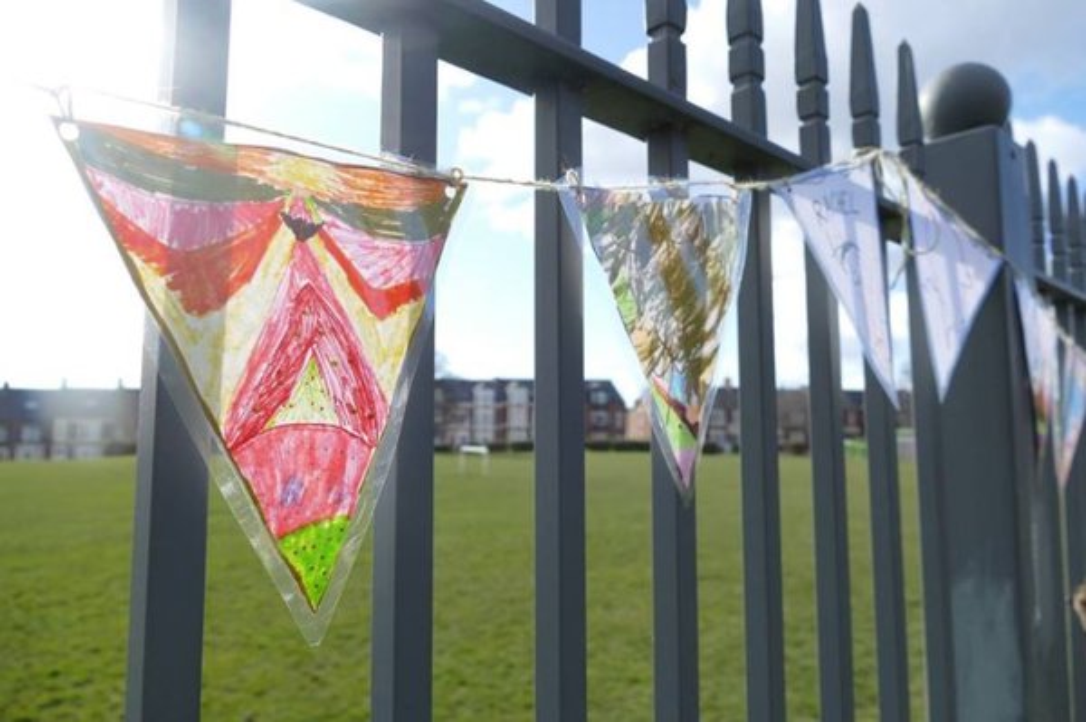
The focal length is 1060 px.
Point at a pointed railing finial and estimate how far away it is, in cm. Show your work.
Position in the image: (1036, 210)
Edges: (1030, 142), (1041, 274)
Apparent size = sqrt((1041 - 1030)^2 + (274 - 142)^2) = 132 px
Physical size ≈ 17.1 cm
Distance from the camera = focal length * physical size / apparent size = 1060 * 17.1 / 132 = 137.3 cm
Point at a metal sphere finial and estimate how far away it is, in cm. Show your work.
Position in the image: (965, 100)
Edges: (924, 113), (1009, 85)
Apparent size = sqrt((1009 - 924)^2 + (113 - 85)^2) = 89 px
Physical size ≈ 10.0 cm
Distance from the camera = focal length * physical size / apparent size = 1060 * 10.0 / 89 = 119.1 cm
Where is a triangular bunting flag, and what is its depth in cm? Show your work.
Position in the image: (281, 323)
Edges: (216, 142), (317, 641)
Apparent size = sqrt((317 - 216)^2 + (641 - 142)^2) = 509 px
Physical size ≈ 26.0 cm
Distance from the camera = focal length * physical size / apparent size = 1060 * 26.0 / 509 = 54.1 cm
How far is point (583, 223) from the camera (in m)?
0.695
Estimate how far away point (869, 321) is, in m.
0.900
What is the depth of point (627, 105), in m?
0.773
